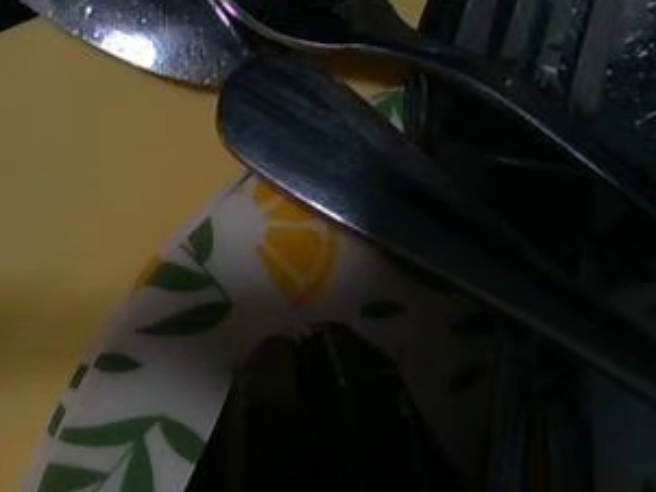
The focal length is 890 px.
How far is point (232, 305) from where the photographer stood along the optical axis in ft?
0.34

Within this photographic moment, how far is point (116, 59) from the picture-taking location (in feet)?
0.38

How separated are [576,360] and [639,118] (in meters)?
0.03

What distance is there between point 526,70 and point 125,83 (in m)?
0.05

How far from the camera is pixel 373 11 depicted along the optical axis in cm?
11.4

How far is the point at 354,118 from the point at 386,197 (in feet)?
0.04

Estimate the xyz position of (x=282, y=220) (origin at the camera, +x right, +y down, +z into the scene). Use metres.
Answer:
(-0.006, -0.003, 0.107)

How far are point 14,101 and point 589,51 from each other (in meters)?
0.07

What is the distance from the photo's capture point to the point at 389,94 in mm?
115

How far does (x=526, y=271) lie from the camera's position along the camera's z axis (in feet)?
0.33

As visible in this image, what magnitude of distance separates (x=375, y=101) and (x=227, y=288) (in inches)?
1.23

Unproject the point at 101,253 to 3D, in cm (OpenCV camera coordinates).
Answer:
(-2.8, 0.1, 10.8)

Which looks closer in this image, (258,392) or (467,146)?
(258,392)

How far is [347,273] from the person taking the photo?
0.11m

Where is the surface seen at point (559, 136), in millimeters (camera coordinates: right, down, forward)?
(27, -13, 109)

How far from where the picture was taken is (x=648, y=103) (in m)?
0.12

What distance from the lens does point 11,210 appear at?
0.354ft

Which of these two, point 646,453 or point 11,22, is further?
point 11,22

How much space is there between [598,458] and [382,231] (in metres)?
0.03

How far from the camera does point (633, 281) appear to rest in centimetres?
11.0
